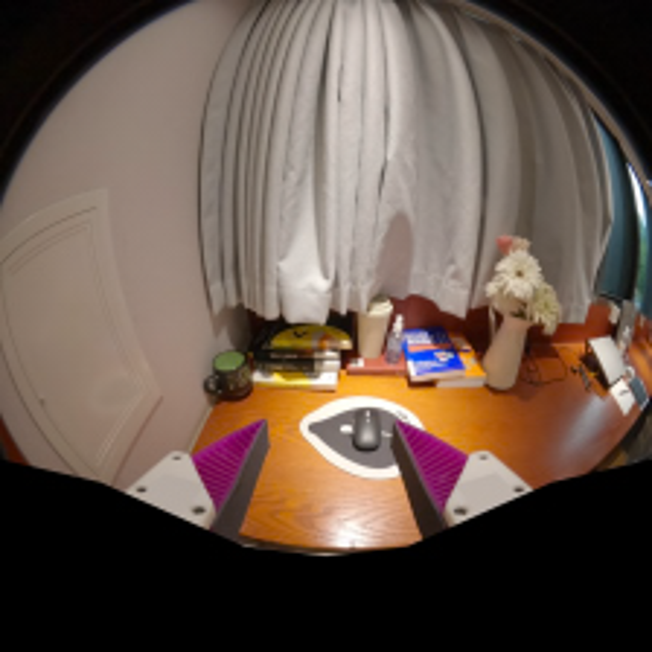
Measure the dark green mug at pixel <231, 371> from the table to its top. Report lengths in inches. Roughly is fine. 4 inches
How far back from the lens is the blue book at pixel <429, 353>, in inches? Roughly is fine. 26 inches
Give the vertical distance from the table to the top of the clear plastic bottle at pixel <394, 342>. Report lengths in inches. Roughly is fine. 6 inches
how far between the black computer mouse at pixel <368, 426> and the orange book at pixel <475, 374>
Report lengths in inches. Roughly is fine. 13 inches
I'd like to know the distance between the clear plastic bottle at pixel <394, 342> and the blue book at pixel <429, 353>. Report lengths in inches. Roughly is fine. 5 inches
